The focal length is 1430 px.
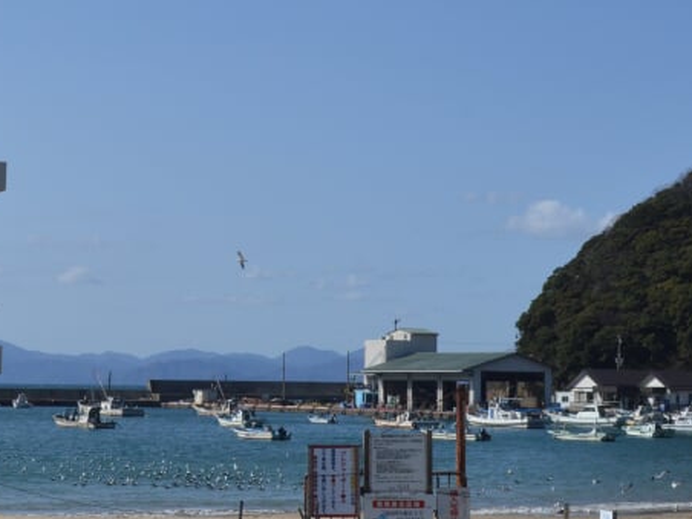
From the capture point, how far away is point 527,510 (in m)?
54.9

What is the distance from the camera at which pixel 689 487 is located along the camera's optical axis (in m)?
70.9

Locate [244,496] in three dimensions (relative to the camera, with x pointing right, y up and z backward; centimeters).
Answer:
(-426, -993, -5936)

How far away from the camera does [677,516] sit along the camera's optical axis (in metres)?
49.2

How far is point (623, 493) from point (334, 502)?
4170 cm

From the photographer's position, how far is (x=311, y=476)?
2681 cm

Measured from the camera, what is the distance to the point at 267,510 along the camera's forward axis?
51143 millimetres

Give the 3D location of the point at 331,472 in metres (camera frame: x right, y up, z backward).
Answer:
(-0.28, -4.02, -26.88)

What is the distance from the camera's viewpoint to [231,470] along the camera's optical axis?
76789 mm

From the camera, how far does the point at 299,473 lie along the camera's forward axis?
79.1 m

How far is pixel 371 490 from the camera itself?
88.5ft

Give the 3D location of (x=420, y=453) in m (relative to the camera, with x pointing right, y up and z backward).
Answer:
(1.42, -3.73, -27.44)

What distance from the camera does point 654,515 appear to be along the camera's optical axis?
164 feet
